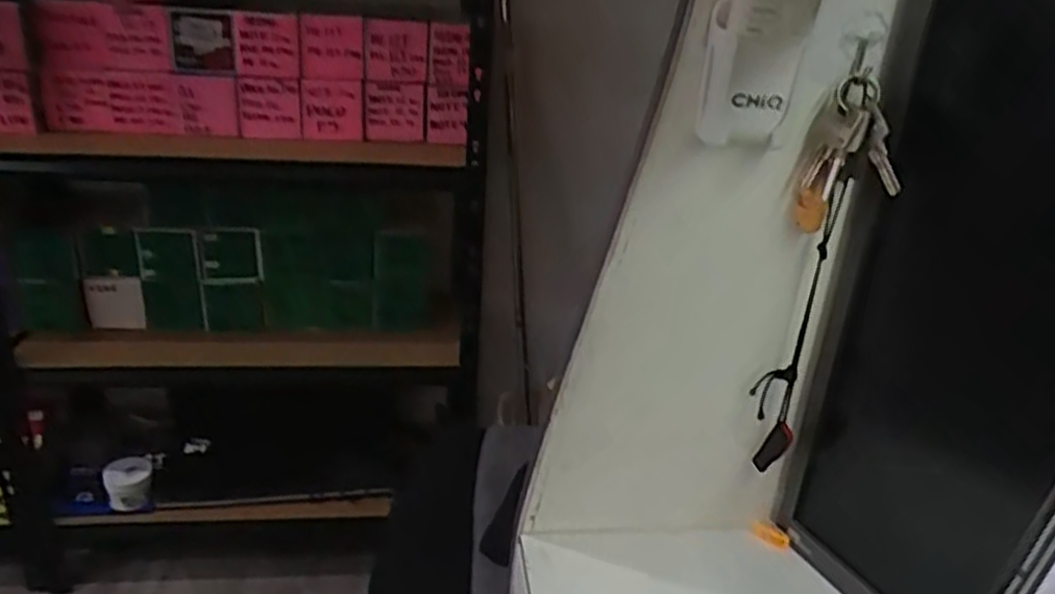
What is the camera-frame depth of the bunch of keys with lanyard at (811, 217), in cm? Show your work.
Opposite edges: (868, 71), (759, 471)
True size across the view: about 26.1 cm
Size in the image = sqrt((868 - 759)^2 + (471 - 71)^2) = 415 px
Focal length: about 810 px
Depth = focal length * true size / size in the image = 810 * 26.1 / 415 = 50.9 cm
